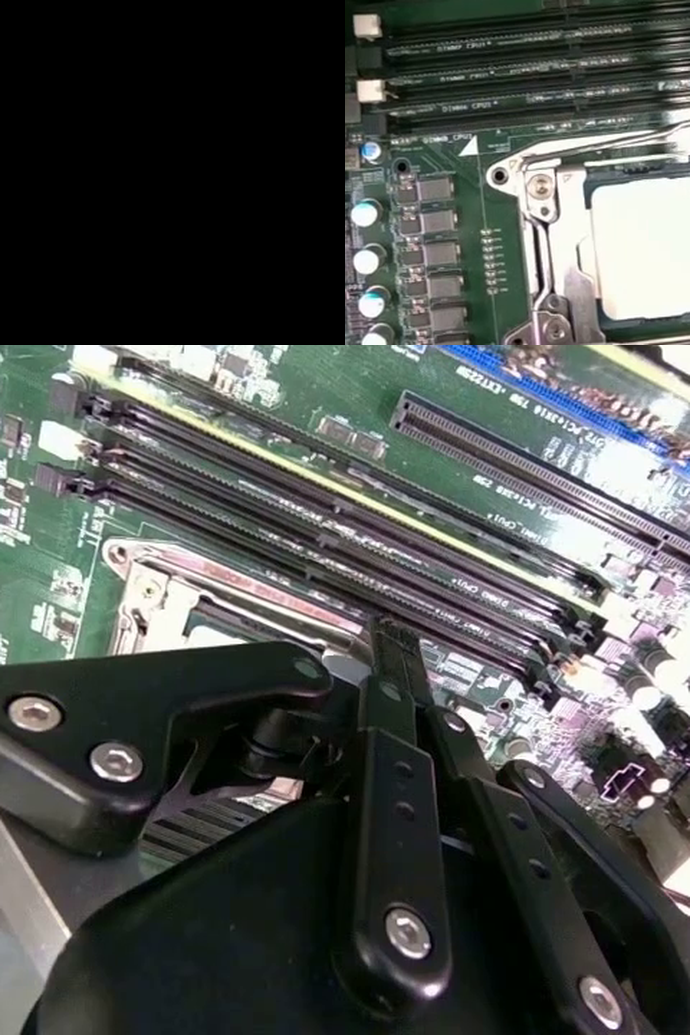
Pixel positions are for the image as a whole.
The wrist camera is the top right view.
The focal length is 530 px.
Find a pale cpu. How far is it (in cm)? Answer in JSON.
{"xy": [659, 246], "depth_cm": 16.8}
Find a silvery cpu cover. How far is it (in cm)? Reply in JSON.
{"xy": [569, 246], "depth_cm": 16.9}
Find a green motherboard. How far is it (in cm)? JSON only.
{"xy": [460, 149], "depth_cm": 17.7}
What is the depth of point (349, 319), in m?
0.173
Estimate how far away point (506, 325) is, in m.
0.174
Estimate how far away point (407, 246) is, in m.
0.175
